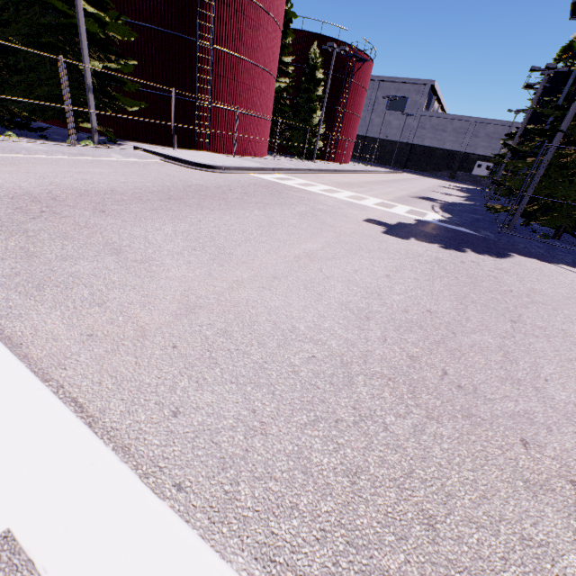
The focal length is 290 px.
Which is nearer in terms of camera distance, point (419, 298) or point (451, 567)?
point (451, 567)

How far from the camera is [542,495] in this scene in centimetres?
208

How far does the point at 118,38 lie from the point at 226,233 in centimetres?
1528

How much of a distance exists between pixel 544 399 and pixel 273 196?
30.6 feet

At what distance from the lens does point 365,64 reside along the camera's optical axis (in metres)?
35.2

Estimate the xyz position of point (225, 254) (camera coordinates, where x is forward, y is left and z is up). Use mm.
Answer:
(5035, 1094, 590)

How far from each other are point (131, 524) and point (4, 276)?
3350 mm

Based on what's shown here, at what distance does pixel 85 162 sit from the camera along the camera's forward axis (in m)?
10.3

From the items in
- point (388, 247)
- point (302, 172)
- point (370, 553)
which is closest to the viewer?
point (370, 553)

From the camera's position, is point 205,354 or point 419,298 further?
point 419,298

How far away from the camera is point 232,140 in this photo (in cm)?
2144

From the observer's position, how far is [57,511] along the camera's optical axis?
60.7 inches

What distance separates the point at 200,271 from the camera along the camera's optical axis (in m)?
4.30

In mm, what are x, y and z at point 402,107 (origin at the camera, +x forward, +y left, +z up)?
(58500, -23309, 36654)

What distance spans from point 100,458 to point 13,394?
91 cm

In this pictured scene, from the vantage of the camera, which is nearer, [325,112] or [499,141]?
[325,112]

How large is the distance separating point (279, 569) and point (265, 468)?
51 cm

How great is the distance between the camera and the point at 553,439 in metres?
2.56

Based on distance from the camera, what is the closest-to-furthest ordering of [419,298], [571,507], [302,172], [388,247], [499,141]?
1. [571,507]
2. [419,298]
3. [388,247]
4. [302,172]
5. [499,141]

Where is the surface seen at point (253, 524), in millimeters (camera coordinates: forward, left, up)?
(1639, 197, -1344)

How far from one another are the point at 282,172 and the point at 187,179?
27.3ft

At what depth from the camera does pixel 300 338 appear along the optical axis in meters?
3.24

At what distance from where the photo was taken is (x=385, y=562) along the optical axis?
5.19 ft
